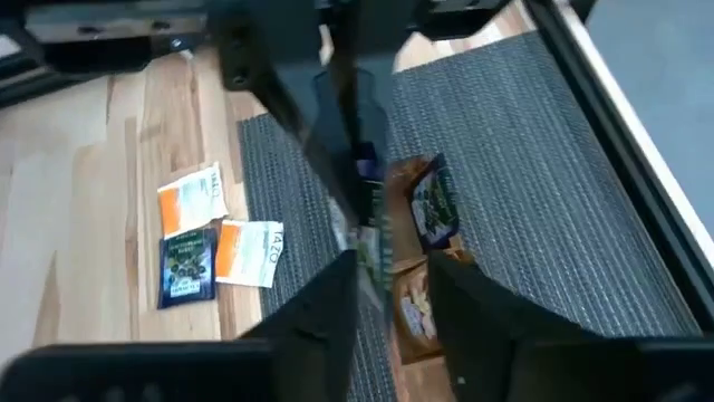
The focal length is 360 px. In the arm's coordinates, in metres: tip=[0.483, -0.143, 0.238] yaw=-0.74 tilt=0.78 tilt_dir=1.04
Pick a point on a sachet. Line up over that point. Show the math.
Sachet: at (366, 207)
Spot straight below the gripper: (399, 268)
Offset right in the picture ≈ -0.010 m
Offset up in the picture ≈ 0.022 m
Picture right, in the arm's axes = (cos(yaw), sin(yaw)) = (cos(-0.74), sin(-0.74)) = (0.738, -0.674)
Picture up, in the arm's axes = (-sin(yaw), cos(yaw)) = (0.674, 0.738)
Move = offset right × picture right + offset up × picture up = -0.010 × (0.738, -0.674) + 0.022 × (0.674, 0.738) = (0.007, 0.023) m
New position = tip + move = (0.483, -0.143) + (0.007, 0.023) = (0.490, -0.120) m
Distance to move = √(0.007² + 0.023²) = 0.024 m
Lined up before moving (within 0.02 m)? 0.024 ≥ 0.02, so no
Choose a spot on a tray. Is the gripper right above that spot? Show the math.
Tray: at (422, 241)
Spot straight below the gripper: (399, 268)
Offset right in the picture ≈ 0.002 m
Offset up in the picture ≈ 0.069 m
Picture right, in the arm's axes = (cos(yaw), sin(yaw)) = (cos(-0.74), sin(-0.74)) = (0.738, -0.674)
Picture up, in the arm's axes = (-sin(yaw), cos(yaw)) = (0.674, 0.738)
Move = offset right × picture right + offset up × picture up = 0.002 × (0.738, -0.674) + 0.069 × (0.674, 0.738) = (0.048, 0.050) m
New position = tip + move = (0.483, -0.143) + (0.048, 0.050) = (0.531, -0.093) m
Distance to move = √(0.048² + 0.050²) = 0.069 m
Lined up (within 0.02 m)? 0.069 ≥ 0.02, so no
